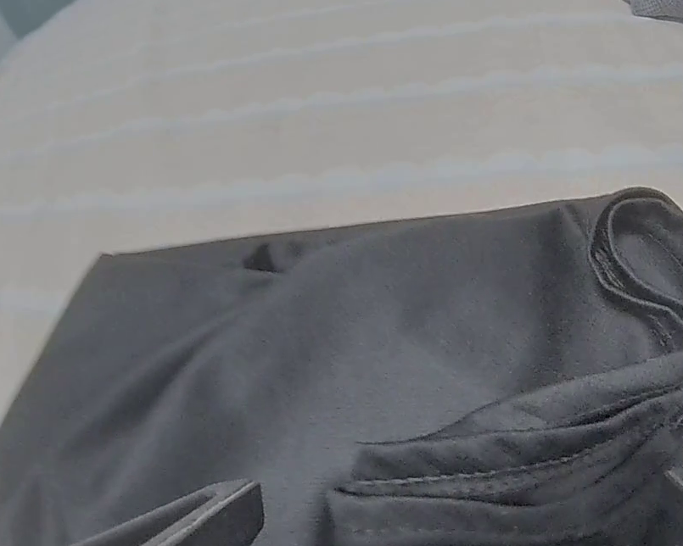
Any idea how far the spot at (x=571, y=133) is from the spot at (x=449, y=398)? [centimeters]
15.4 cm
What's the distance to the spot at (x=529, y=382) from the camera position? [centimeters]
12.5 cm
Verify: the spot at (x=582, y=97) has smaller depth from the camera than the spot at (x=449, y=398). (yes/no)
no
